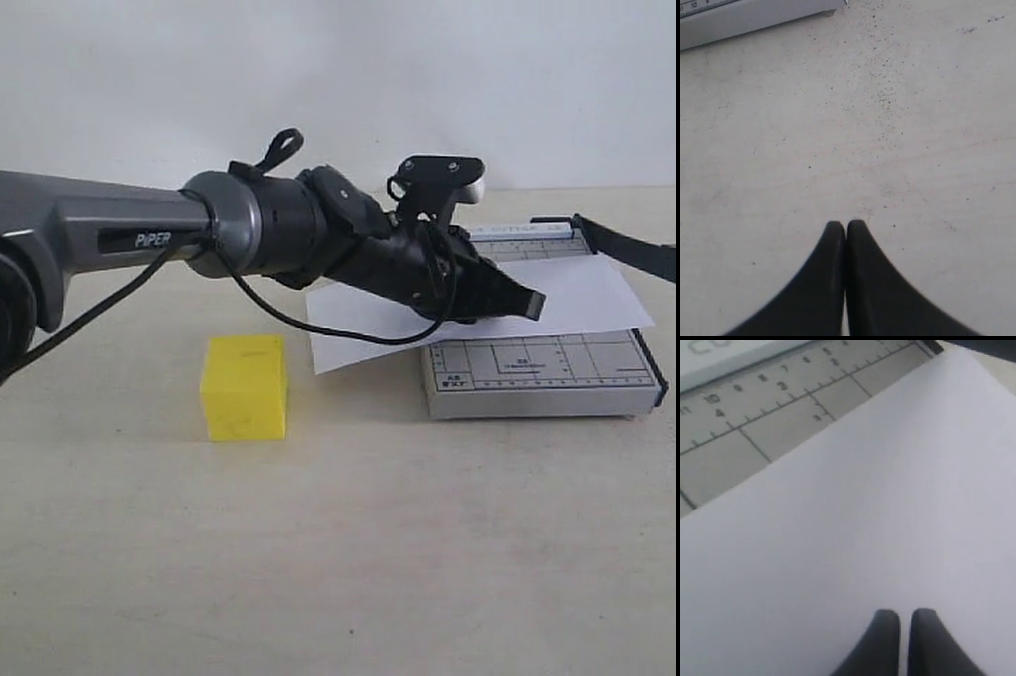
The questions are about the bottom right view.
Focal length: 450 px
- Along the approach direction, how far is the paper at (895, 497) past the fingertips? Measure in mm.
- 58 mm
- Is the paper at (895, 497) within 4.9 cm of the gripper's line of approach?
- yes
